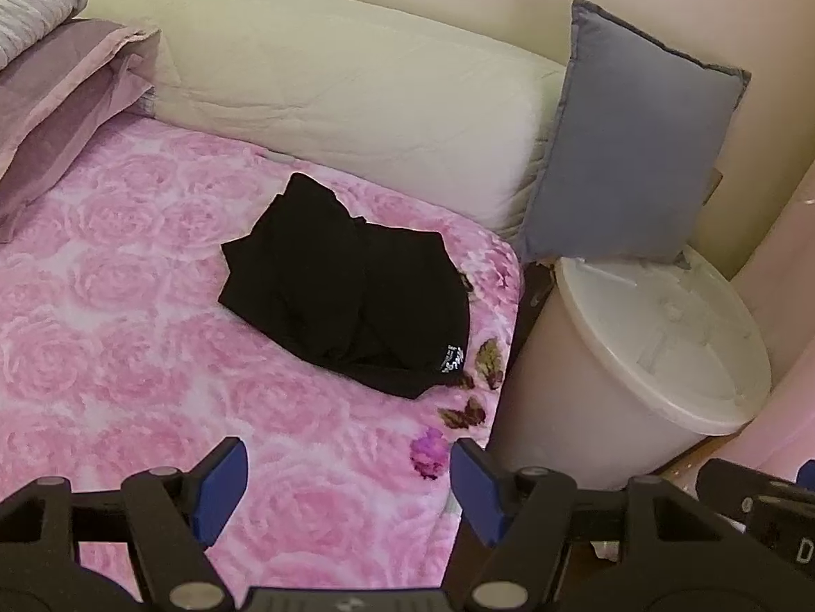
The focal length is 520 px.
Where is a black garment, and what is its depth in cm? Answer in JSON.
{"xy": [353, 296], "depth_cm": 65.8}
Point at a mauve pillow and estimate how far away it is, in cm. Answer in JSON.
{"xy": [33, 121], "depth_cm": 65.3}
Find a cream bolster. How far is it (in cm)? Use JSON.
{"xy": [331, 80], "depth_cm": 77.9}
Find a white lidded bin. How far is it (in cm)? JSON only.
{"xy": [658, 359], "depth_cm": 72.6}
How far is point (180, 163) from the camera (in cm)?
83.1
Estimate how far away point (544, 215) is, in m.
0.790
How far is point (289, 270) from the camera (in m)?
0.684
